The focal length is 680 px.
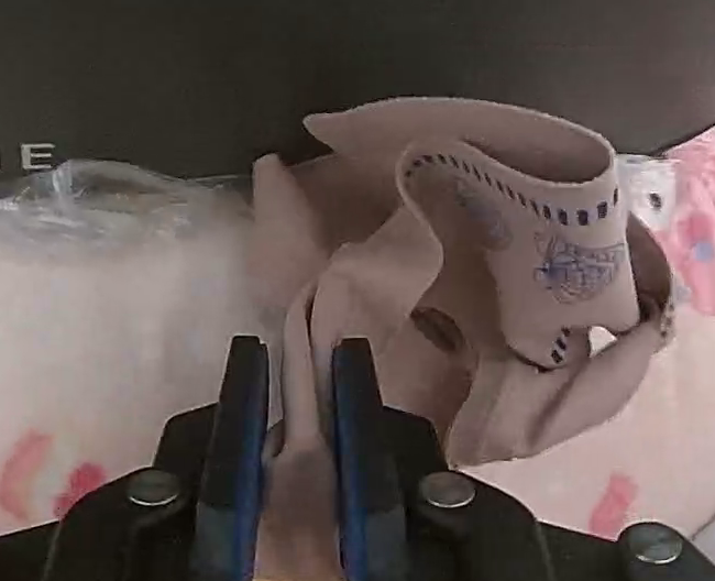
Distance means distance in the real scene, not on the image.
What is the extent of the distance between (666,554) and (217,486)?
2.20 inches

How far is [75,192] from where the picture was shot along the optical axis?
13.6 centimetres

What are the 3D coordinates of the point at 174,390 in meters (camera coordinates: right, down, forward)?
(-0.038, 0.021, 0.138)

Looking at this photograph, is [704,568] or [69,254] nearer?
[704,568]

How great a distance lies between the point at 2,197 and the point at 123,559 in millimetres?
95

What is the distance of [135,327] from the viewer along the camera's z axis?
13.7cm

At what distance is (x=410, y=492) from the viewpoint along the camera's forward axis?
0.280ft

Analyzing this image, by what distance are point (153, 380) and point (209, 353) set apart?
0.044ft

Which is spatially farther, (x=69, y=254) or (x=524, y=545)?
(x=69, y=254)

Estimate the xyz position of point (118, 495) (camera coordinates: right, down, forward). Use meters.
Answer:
(-0.029, 0.026, 0.078)

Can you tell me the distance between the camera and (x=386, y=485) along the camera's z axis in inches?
3.37

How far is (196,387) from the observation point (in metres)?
0.139

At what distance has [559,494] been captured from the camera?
0.170 meters

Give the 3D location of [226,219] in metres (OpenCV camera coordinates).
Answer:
(-0.029, -0.016, 0.149)

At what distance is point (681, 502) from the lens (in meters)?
0.183

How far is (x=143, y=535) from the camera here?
73mm

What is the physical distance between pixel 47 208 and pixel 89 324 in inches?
1.05

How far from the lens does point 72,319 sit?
13.3 centimetres

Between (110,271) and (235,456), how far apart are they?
6.6 cm

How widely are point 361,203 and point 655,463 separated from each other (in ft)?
0.389
